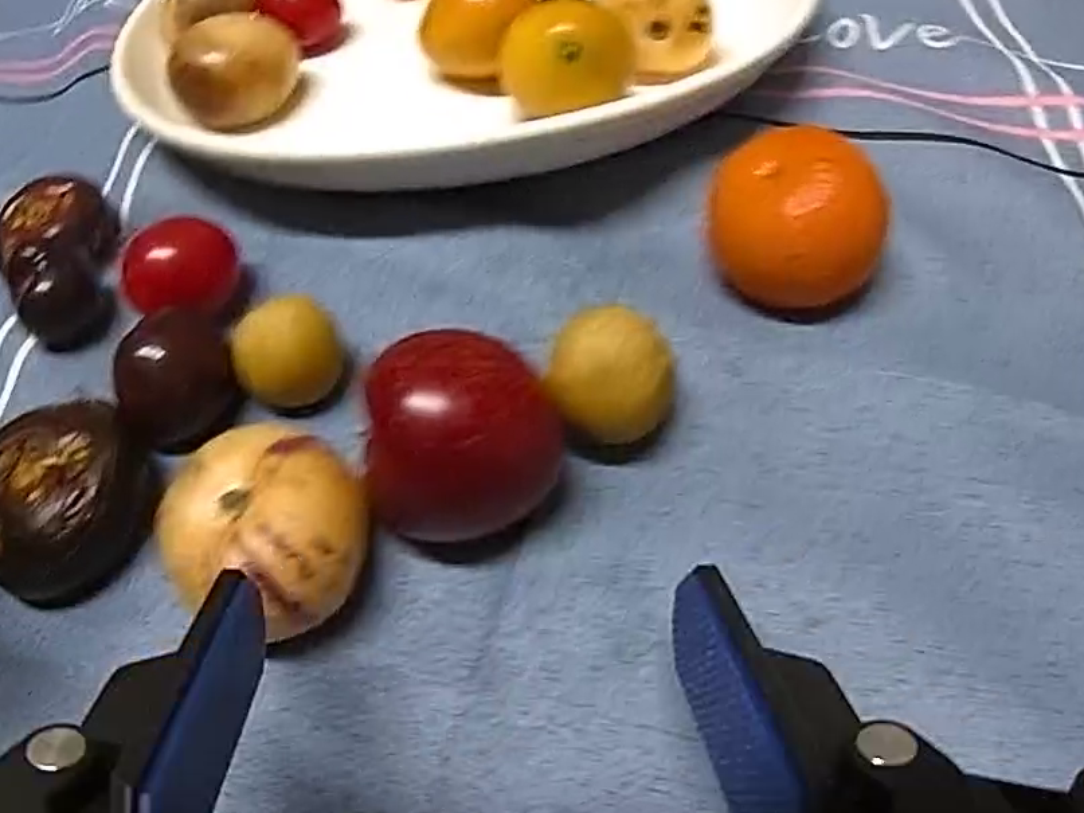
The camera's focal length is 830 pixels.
After rotating the frame by 180°, which direction from the deep red apple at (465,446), left or right, would you look to find the red tomato at (182,265)?
Right
In the camera view, does sliding the red tomato at (182,265) away from the deep red apple mean moving it right or left?
Left
If the white plate at (375,118) were pushed sideways toward the image's middle, would it go left or right?
Right
